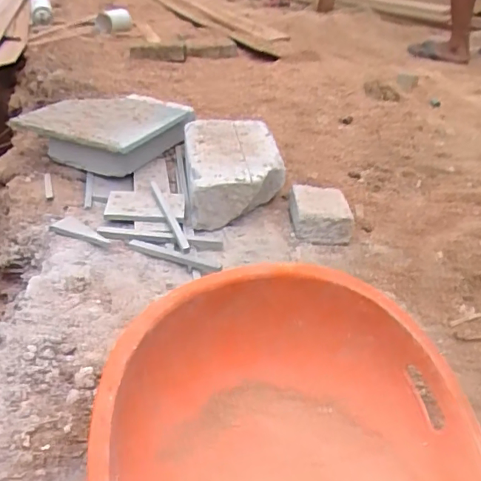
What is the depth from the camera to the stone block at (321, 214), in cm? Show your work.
Opposite edges: (289, 214), (353, 214)
Real size across the view ≈ 12.6 cm
Apparent size = 353 − 289 = 64 px
Focal length ≈ 510 px
Distance = focal length × real size / apparent size = 510 × 12.6 / 64 = 100.4 cm
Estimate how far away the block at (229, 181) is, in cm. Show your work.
Opposite edges: (219, 119), (219, 228)
Real size across the view ≈ 23.9 cm
Apparent size = 228 − 119 = 109 px
Distance = focal length × real size / apparent size = 510 × 23.9 / 109 = 111.8 cm
